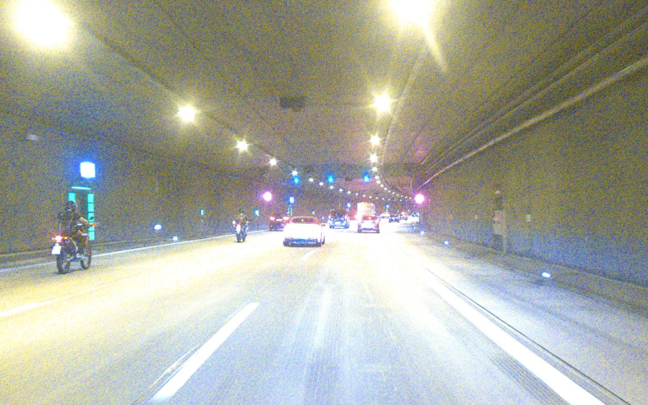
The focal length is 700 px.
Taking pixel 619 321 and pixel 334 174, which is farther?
pixel 334 174

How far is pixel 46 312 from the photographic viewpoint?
10855 millimetres

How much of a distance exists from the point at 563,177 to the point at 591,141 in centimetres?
231

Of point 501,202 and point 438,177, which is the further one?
point 438,177

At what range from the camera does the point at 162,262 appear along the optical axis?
2184 cm

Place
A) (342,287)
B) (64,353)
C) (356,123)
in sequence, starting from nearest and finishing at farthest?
(64,353)
(342,287)
(356,123)

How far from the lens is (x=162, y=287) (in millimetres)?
14460

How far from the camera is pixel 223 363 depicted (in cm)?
724

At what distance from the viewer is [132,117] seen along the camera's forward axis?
83.8ft

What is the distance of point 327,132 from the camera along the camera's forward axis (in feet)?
105

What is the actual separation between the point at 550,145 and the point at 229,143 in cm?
1997

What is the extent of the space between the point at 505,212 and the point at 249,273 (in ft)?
37.3

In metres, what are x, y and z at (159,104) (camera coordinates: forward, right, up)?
(22.68, -5.27, 3.00)

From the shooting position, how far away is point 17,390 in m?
6.07

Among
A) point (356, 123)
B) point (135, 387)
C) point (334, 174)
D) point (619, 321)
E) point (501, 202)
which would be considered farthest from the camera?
point (334, 174)

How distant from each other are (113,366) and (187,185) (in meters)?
37.1

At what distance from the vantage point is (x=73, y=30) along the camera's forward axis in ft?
45.5

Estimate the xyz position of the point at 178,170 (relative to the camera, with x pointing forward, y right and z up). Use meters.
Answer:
(41.45, -8.54, 1.80)

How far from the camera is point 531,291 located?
566 inches

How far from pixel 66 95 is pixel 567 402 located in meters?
18.6

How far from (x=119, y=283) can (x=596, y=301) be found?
32.2 feet

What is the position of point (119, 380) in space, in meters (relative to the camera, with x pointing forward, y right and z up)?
(6.46, -1.88, -1.56)

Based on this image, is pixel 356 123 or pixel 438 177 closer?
pixel 356 123
